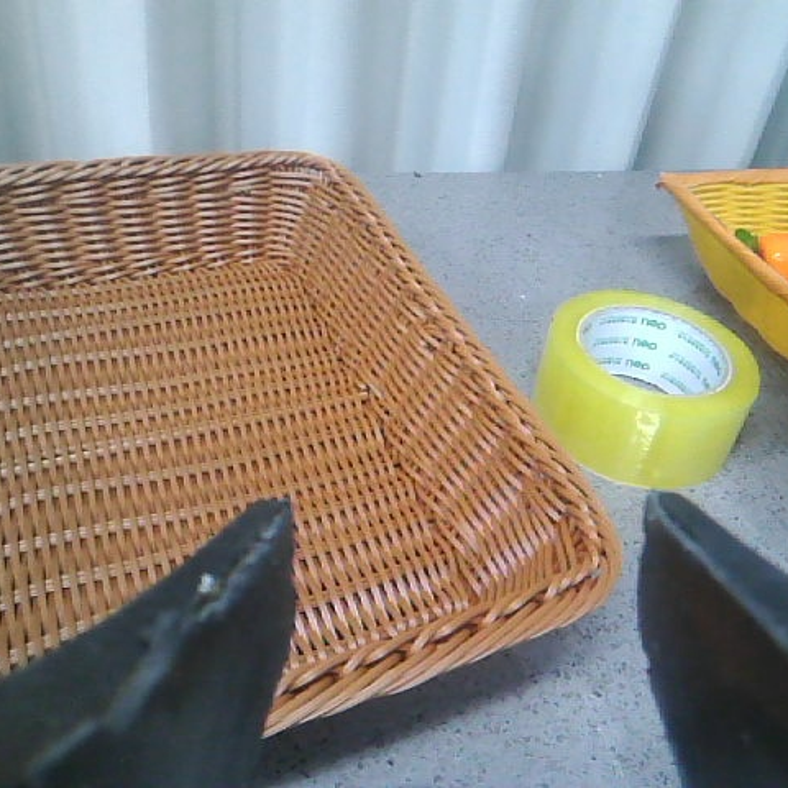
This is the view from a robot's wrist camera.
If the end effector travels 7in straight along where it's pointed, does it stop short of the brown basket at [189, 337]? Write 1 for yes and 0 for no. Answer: 1
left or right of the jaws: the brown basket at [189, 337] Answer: Left.
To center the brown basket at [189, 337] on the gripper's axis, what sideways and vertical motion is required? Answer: Left by 5.3in, then down by 2.4in.
